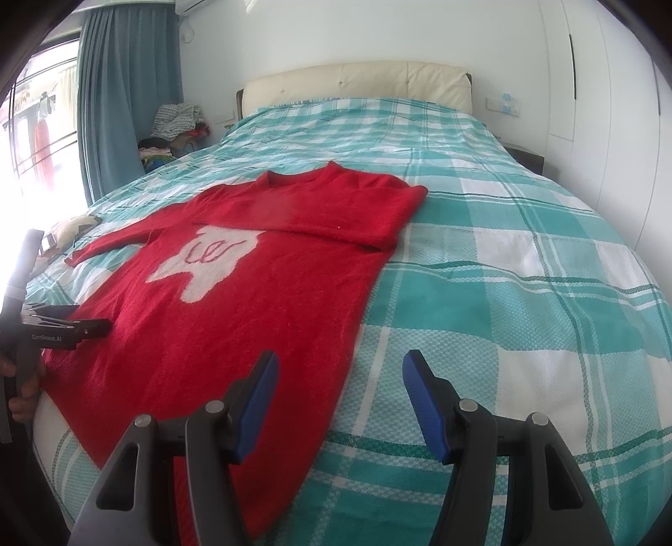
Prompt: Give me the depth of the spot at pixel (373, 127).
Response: 106.5 cm

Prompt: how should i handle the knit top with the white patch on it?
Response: pinch the fabric gently and move it slowly so it doesn't stretch or snag.

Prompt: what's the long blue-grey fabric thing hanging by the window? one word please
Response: curtain

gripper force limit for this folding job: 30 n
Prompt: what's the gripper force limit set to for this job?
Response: it's set to 30 n.

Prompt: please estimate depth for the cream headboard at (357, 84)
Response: 122.9 cm

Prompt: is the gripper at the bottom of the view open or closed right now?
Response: it's open, with a clear gap between the two jaws.

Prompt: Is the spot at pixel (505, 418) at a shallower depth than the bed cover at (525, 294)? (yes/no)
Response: Yes

